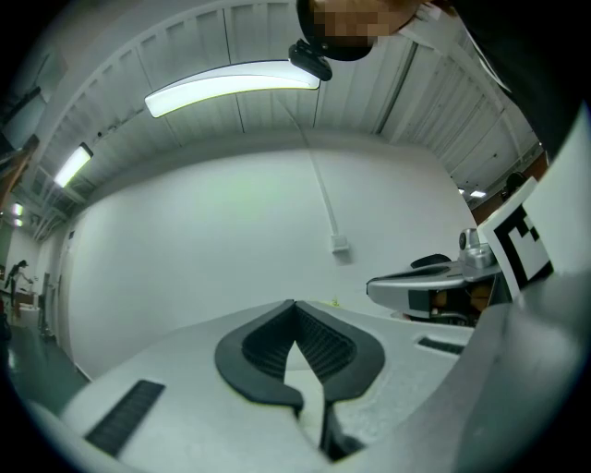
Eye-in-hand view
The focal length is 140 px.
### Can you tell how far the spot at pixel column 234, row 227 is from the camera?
787mm.

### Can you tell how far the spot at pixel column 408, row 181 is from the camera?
1018mm.

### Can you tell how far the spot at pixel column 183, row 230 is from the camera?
767mm.

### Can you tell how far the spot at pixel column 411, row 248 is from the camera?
790mm.

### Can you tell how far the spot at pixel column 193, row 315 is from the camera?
599mm.

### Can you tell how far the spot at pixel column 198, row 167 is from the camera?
958mm.

